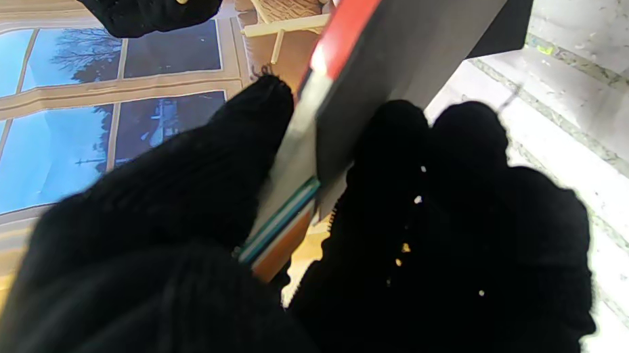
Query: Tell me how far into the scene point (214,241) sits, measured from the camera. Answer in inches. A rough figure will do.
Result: about 3 in
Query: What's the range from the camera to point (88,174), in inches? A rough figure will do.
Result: about 25 in
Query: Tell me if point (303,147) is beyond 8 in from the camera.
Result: nope
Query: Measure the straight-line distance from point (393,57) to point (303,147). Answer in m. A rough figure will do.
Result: about 0.03 m
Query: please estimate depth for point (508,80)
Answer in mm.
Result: about 301 mm
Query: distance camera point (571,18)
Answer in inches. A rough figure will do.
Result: about 9 in
